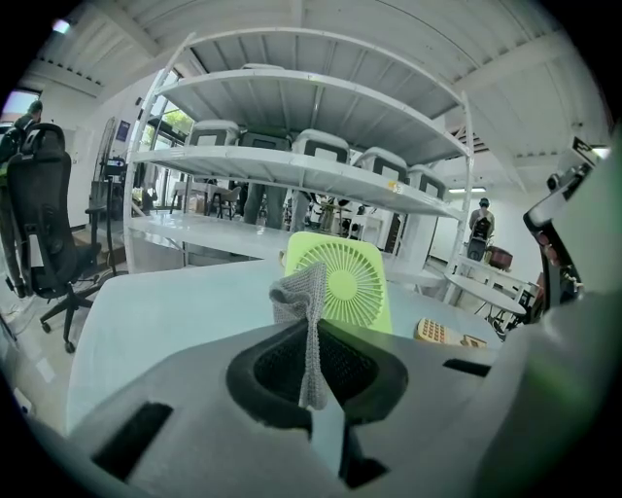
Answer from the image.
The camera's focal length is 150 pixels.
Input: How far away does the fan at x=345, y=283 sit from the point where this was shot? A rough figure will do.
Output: 17 cm
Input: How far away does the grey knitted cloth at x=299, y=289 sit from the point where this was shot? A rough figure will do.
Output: 12 cm
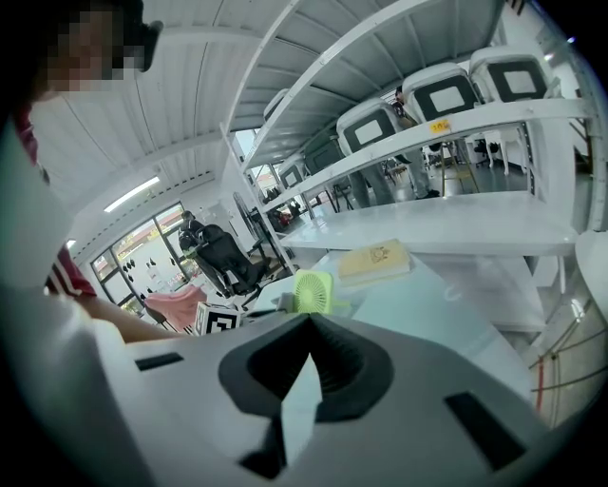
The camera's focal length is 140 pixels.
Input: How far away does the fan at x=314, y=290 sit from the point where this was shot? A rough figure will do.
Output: 33 cm
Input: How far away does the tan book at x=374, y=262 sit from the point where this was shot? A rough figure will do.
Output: 42 cm
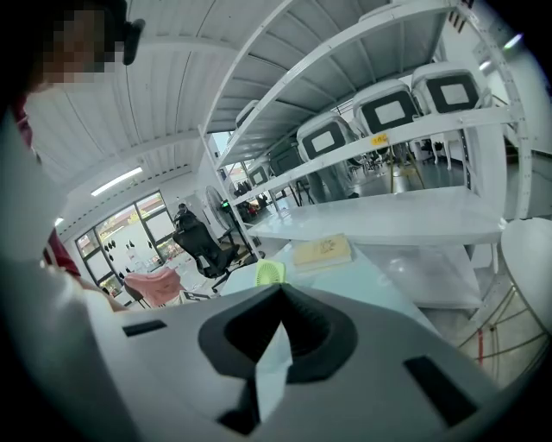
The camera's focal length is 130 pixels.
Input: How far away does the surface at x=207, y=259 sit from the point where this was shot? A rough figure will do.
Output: 134 cm
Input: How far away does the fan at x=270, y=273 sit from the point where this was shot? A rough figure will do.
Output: 38 cm
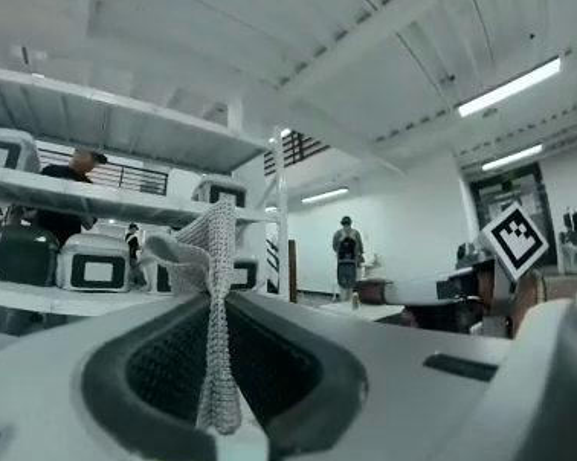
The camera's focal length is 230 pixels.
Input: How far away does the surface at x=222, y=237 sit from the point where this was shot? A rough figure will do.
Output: 11 cm
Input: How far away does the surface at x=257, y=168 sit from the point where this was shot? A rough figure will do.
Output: 171 cm
